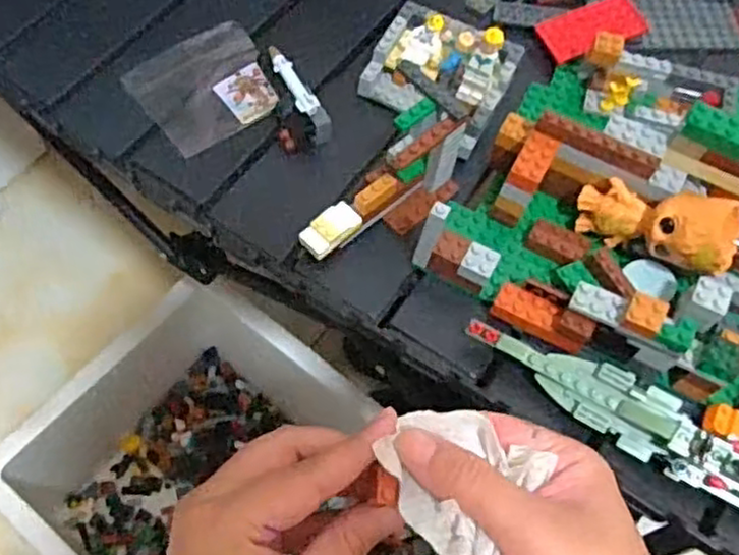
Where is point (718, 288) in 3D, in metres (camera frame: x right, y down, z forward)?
(0.162, 0.007, 0.367)

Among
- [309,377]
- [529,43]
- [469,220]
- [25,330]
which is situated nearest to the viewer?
[469,220]

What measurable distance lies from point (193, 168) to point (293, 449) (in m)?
0.203

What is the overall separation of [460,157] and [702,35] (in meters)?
0.203

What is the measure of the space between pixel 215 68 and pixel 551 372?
10.70 inches

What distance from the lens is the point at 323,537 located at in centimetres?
27.6

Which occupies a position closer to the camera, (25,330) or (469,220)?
(469,220)

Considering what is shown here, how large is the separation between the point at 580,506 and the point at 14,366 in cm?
76.6

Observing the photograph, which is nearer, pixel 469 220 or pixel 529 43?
pixel 469 220

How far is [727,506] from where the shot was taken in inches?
13.89

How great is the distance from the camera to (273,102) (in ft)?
1.479

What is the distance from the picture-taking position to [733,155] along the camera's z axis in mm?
385

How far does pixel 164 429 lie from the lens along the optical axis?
780 mm

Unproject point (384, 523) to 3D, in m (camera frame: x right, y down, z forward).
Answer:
(0.005, 0.099, 0.285)

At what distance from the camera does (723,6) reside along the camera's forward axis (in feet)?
1.755

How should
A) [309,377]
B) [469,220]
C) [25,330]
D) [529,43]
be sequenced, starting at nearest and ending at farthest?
[469,220] → [529,43] → [309,377] → [25,330]

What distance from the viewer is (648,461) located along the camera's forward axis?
358mm

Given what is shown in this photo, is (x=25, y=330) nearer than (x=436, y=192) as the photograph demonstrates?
No

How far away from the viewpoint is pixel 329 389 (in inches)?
26.68

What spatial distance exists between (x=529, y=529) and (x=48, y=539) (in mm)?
458

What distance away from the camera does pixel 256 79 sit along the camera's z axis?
457 millimetres

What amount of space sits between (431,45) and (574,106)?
0.316 ft

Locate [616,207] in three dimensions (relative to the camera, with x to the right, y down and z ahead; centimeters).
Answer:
(12.6, -3.5, 40.0)
